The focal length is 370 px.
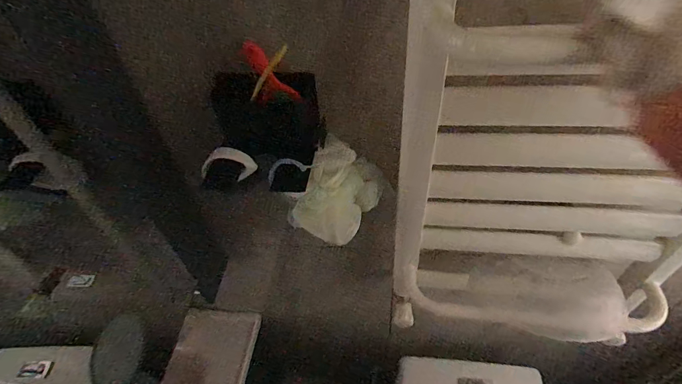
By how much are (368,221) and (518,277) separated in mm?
428

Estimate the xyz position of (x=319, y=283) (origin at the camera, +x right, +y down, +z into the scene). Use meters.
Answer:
(-0.056, 0.239, 0.961)

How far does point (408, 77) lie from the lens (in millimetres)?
399

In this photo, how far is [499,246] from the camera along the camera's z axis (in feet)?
1.94

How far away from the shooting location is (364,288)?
39.10 inches

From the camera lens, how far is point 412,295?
2.015 ft

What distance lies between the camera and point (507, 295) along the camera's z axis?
57.1 cm

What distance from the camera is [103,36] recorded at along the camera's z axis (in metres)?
0.27

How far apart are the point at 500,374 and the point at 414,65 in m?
0.86

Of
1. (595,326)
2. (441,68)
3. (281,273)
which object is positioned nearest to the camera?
(441,68)

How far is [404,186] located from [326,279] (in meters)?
0.52

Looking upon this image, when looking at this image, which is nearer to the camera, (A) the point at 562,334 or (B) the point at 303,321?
(A) the point at 562,334

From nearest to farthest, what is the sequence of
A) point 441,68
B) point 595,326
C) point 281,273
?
point 441,68
point 595,326
point 281,273

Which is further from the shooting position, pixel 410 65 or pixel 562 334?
pixel 562 334

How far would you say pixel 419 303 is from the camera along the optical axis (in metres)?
0.61

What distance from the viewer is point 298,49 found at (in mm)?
462

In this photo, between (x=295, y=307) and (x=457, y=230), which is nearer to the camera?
(x=457, y=230)

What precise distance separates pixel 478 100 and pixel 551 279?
0.31 m

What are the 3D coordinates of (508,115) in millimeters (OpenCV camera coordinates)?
(284, -130, 632)

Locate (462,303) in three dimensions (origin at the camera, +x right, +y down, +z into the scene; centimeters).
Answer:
(19.7, 18.2, 60.3)

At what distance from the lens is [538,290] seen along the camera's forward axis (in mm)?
556

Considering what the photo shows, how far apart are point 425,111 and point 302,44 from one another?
176mm

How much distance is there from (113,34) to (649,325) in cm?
77.7
